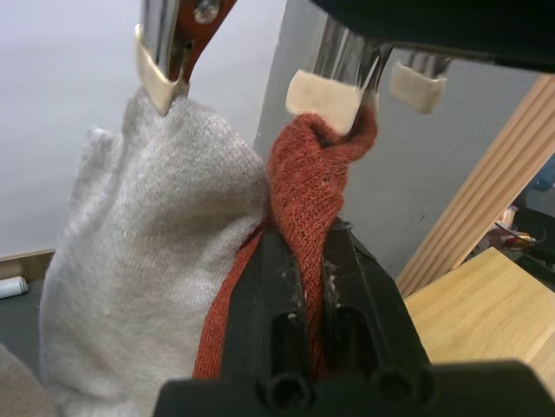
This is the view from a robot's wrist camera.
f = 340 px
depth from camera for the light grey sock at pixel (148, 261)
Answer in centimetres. 9.3 centimetres.
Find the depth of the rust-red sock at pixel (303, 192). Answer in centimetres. 7.5 centimetres.
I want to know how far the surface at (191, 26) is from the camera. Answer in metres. 0.076 metres.
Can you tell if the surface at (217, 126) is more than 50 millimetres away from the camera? Yes.
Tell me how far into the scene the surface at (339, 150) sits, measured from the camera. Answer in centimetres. 8.3 centimetres.
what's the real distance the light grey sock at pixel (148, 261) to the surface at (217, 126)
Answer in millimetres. 42 millimetres.
